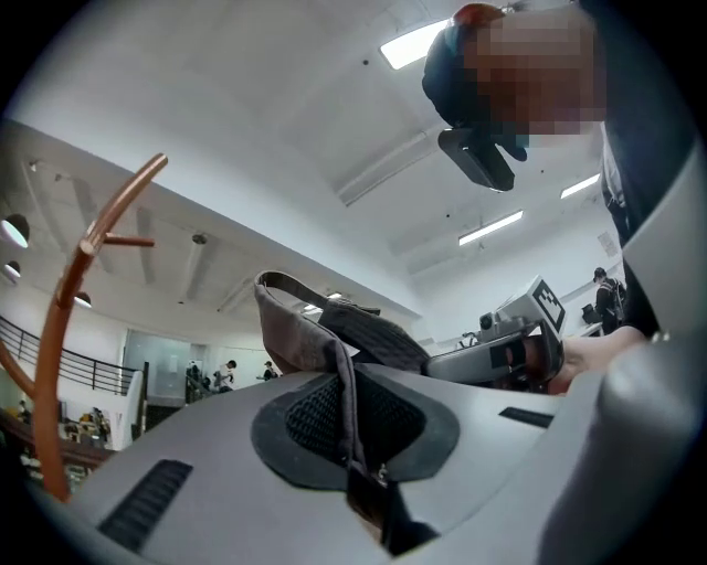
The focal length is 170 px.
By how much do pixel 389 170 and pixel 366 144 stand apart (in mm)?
456

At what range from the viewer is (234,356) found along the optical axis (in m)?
4.896

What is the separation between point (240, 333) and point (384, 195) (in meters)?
6.385

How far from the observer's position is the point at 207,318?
4.653m

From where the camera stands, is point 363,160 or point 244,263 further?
point 244,263

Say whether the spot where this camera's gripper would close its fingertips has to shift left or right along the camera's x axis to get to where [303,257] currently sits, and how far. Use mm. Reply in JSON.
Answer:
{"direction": "left", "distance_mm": 381}

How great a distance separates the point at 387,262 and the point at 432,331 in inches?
80.72

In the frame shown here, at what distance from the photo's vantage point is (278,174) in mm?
1378

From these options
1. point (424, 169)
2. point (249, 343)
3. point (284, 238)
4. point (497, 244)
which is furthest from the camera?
point (249, 343)

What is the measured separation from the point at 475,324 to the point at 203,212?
4.427m

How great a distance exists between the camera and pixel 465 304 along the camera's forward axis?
327.8 cm

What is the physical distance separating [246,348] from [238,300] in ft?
7.138

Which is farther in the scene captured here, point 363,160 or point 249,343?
point 249,343

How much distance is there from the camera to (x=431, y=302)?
3.713m

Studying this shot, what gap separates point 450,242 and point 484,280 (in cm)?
120.1

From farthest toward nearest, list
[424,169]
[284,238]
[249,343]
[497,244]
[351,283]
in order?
[249,343]
[497,244]
[424,169]
[351,283]
[284,238]

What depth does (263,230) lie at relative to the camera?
0.999 meters

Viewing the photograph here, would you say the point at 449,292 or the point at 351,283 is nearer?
the point at 351,283

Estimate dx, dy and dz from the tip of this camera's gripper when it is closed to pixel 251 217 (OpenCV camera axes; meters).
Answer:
(-0.662, -0.481, 0.842)

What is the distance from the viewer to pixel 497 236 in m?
2.917

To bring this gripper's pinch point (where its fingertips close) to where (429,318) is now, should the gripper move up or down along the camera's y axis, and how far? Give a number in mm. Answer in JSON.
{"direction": "down", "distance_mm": 771}

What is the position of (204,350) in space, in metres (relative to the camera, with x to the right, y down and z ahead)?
(-5.011, 2.300, 4.380)

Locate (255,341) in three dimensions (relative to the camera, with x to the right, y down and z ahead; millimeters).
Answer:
(-3656, 2229, 5668)

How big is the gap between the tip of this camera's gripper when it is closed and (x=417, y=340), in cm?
403.5

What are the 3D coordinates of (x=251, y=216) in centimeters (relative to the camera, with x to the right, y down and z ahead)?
(-65.8, -43.8, 95.7)

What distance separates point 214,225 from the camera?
2.680 ft

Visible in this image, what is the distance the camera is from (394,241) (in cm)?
328.8
